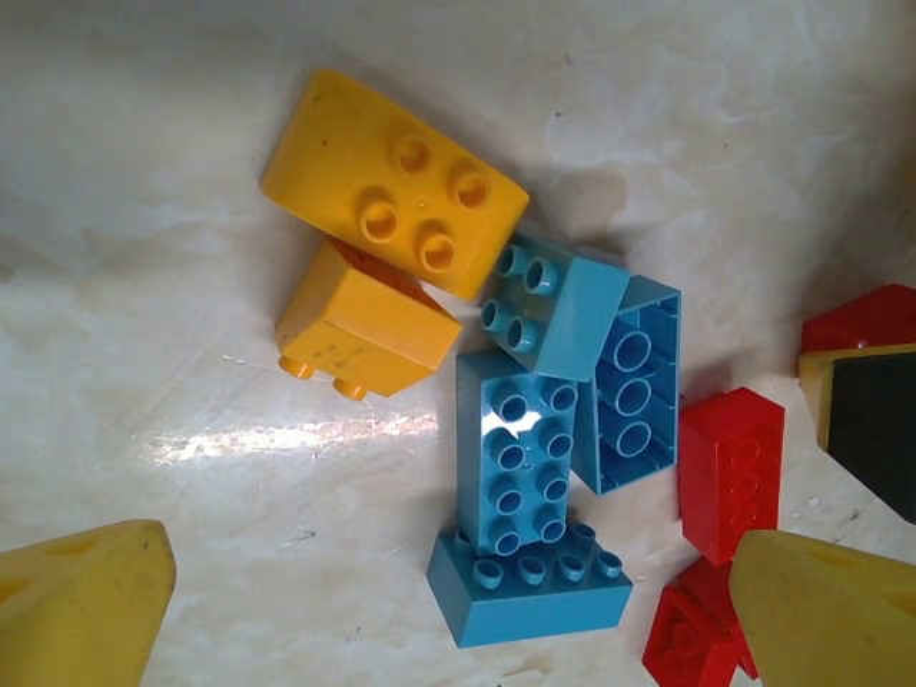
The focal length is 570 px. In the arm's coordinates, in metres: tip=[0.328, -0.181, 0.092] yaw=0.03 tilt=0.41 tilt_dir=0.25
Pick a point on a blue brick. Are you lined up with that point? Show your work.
Blue brick: at (627, 407)
Spot straight below the gripper: (357, 394)
Gap right in the picture ≈ 0.083 m
Gap up in the picture ≈ -0.014 m
Picture right, in the arm's axes = (cos(yaw), sin(yaw)) = (cos(0.03), sin(0.03)) = (1.000, 0.030)
Picture up, in the arm's axes = (-sin(yaw), cos(yaw)) = (-0.030, 1.000)
Move = gap right * picture right + gap up * picture up = 0.083 * (1.000, 0.030) + (-0.014) * (-0.030, 1.000) = (0.083, -0.012) m
Target = tip + move = (0.328, -0.181) + (0.083, -0.012) = (0.411, -0.193) m
Distance to move = sqrt(0.083^2 + (-0.012)^2) = 0.084 m
Lined up (within 0.02 m)? 0.084 >= 0.02, so no
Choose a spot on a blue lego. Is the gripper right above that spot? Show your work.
Blue lego: at (561, 587)
Spot straight below the gripper: (357, 394)
Gap right in the picture ≈ 0.060 m
Gap up in the picture ≈ -0.073 m
Picture right, in the arm's axes = (cos(yaw), sin(yaw)) = (cos(0.03), sin(0.03)) = (1.000, 0.030)
Picture up, in the arm's axes = (-sin(yaw), cos(yaw)) = (-0.030, 1.000)
Move = gap right * picture right + gap up * picture up = 0.060 * (1.000, 0.030) + (-0.073) * (-0.030, 1.000) = (0.062, -0.071) m
Target = tip + move = (0.328, -0.181) + (0.062, -0.071) = (0.390, -0.252) m
Distance to move = sqrt(0.062^2 + (-0.071)^2) = 0.094 m
Lined up (within 0.02 m)? 0.094 >= 0.02, so no
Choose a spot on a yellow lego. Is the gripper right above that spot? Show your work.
Yellow lego: at (361, 171)
Spot straight below the gripper: (357, 394)
Gap right in the picture ≈ 0.003 m
Gap up in the picture ≈ 0.058 m
Picture right, in the arm's axes = (cos(yaw), sin(yaw)) = (cos(0.03), sin(0.03)) = (1.000, 0.030)
Picture up, in the arm's axes = (-sin(yaw), cos(yaw)) = (-0.030, 1.000)
Move = gap right * picture right + gap up * picture up = 0.003 * (1.000, 0.030) + 0.058 * (-0.030, 1.000) = (0.001, 0.058) m
Target = tip + move = (0.328, -0.181) + (0.001, 0.058) = (0.329, -0.123) m
Distance to move = sqrt(0.001^2 + 0.058^2) = 0.058 m
Lined up (within 0.02 m)? 0.058 >= 0.02, so no
